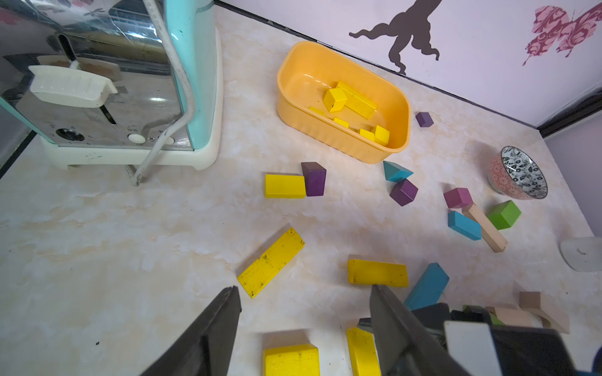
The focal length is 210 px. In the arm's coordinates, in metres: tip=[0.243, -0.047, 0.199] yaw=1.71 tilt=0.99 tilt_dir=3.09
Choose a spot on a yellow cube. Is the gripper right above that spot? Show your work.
Yellow cube: pixel (293, 361)
Spot straight below the gripper: (260, 300)
Offset right in the image ≈ 0.037 m
Offset up in the image ≈ -0.054 m
Image right, in the arm's axes = (cos(yaw), sin(yaw)) = (cos(1.71), sin(1.71)) = (-0.139, 0.990)
Image up, in the arm's axes = (-sin(yaw), cos(yaw)) = (-0.990, -0.139)
Move = offset right · image right + offset up · image up = 0.037 · (-0.139, 0.990) + (-0.054) · (-0.990, -0.139) = (0.048, 0.044) m
Target = tip + move = (0.243, -0.047) + (0.048, 0.044) = (0.291, -0.003) m
Length of the move = √(0.048² + 0.044²) = 0.065 m
Lined up (within 0.02 m)? 0.065 ≥ 0.02, so no
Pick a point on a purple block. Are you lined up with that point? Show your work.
Purple block: pixel (404, 191)
Spot straight below the gripper: (260, 300)
Offset right in the image ≈ 0.225 m
Offset up in the image ≈ 0.153 m
Image right, in the arm's axes = (cos(yaw), sin(yaw)) = (cos(1.71), sin(1.71)) = (-0.139, 0.990)
Image up, in the arm's axes = (-sin(yaw), cos(yaw)) = (-0.990, -0.139)
Move = offset right · image right + offset up · image up = 0.225 · (-0.139, 0.990) + 0.153 · (-0.990, -0.139) = (-0.183, 0.201) m
Target = tip + move = (0.243, -0.047) + (-0.183, 0.201) = (0.060, 0.154) m
Length of the move = √((-0.183)² + 0.201²) = 0.272 m
Lined up (within 0.02 m)? 0.272 ≥ 0.02, so no
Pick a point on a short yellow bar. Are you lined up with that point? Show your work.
Short yellow bar: pixel (367, 272)
Spot straight below the gripper: (260, 300)
Offset right in the image ≈ 0.144 m
Offset up in the image ≈ 0.032 m
Image right, in the arm's axes = (cos(yaw), sin(yaw)) = (cos(1.71), sin(1.71)) = (-0.139, 0.990)
Image up, in the arm's axes = (-sin(yaw), cos(yaw)) = (-0.990, -0.139)
Move = offset right · image right + offset up · image up = 0.144 · (-0.139, 0.990) + 0.032 · (-0.990, -0.139) = (-0.052, 0.138) m
Target = tip + move = (0.243, -0.047) + (-0.052, 0.138) = (0.191, 0.091) m
Length of the move = √((-0.052)² + 0.138²) = 0.147 m
Lined up (within 0.02 m)? 0.147 ≥ 0.02, so no
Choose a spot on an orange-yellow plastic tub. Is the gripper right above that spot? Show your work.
Orange-yellow plastic tub: pixel (314, 67)
Spot straight below the gripper: (260, 300)
Offset right in the image ≈ 0.067 m
Offset up in the image ≈ 0.384 m
Image right, in the arm's axes = (cos(yaw), sin(yaw)) = (cos(1.71), sin(1.71)) = (-0.139, 0.990)
Image up, in the arm's axes = (-sin(yaw), cos(yaw)) = (-0.990, -0.139)
Move = offset right · image right + offset up · image up = 0.067 · (-0.139, 0.990) + 0.384 · (-0.990, -0.139) = (-0.389, 0.013) m
Target = tip + move = (0.243, -0.047) + (-0.389, 0.013) = (-0.146, -0.034) m
Length of the move = √((-0.389)² + 0.013²) = 0.389 m
Lined up (within 0.02 m)? 0.389 ≥ 0.02, so no
